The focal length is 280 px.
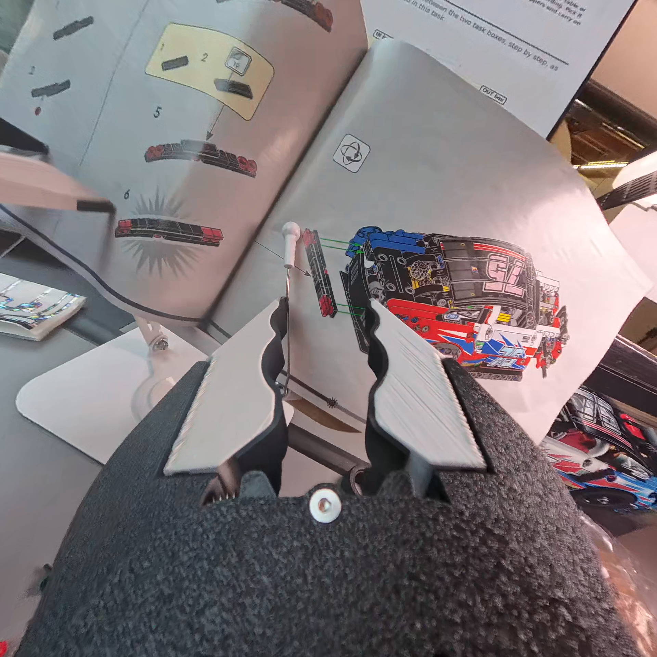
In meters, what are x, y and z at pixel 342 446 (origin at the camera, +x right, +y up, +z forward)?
(0.018, -0.151, 0.354)

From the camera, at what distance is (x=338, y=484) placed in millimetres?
312

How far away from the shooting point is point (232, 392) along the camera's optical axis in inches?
3.17

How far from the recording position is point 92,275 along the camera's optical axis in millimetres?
138

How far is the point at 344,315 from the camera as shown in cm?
15.4

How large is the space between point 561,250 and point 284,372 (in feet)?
0.589

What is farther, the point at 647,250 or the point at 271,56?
the point at 647,250

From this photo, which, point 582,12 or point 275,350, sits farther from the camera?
point 582,12

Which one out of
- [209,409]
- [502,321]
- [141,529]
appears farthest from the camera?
[502,321]

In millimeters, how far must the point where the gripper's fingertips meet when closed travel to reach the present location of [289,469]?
226

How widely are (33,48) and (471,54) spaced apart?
0.265m

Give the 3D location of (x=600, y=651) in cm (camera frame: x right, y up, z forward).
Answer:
(3.8, -4.5, 3.9)

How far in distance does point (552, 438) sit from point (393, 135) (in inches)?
14.47

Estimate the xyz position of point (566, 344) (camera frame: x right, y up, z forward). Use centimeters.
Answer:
(16.2, -1.1, 18.8)

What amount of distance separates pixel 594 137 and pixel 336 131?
429.4cm

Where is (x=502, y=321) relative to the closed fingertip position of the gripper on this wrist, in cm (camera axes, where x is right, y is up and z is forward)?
(10.5, -1.0, 1.5)

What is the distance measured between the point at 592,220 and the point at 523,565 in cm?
20.5

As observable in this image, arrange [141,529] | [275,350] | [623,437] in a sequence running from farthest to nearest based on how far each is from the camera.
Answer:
1. [623,437]
2. [275,350]
3. [141,529]

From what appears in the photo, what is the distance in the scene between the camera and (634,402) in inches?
10.83

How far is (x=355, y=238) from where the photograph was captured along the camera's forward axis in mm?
152

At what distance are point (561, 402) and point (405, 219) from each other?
0.176 metres

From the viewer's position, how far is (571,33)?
6.06 inches

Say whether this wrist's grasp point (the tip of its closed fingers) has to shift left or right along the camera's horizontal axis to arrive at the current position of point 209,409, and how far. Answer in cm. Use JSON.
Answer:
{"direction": "left", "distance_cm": 3.3}

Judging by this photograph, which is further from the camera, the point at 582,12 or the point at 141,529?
the point at 582,12

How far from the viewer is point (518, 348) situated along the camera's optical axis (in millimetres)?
176

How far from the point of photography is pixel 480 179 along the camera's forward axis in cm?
14.8

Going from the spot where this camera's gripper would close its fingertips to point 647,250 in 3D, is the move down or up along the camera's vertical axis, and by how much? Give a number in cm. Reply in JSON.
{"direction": "up", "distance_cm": 6.2}
